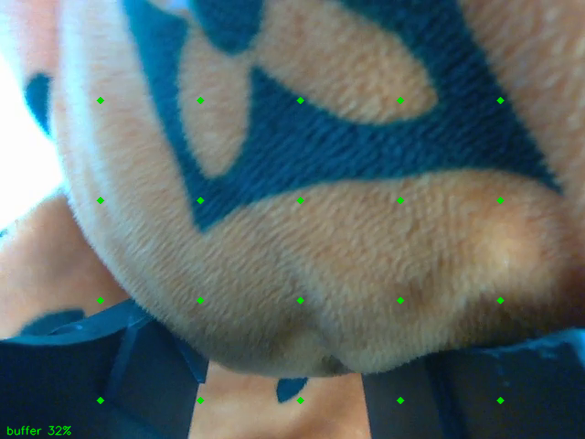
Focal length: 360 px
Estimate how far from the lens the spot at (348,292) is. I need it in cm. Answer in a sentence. The depth is 7.3 cm.
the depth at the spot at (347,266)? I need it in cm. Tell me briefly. About 7.3 cm.
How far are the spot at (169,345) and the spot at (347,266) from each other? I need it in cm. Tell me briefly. Estimated: 5.0 cm.
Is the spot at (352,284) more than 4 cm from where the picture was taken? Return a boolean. true
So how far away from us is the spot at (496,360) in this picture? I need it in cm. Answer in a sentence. It's roughly 4.3 cm from the lens.
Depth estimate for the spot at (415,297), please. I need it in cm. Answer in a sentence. Its depth is about 7.1 cm.
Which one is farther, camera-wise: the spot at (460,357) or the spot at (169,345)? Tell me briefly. The spot at (169,345).
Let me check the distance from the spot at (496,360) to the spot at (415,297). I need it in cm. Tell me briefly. Looks like 2.8 cm.
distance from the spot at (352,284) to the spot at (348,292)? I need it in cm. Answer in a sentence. It comes to 0.2 cm.
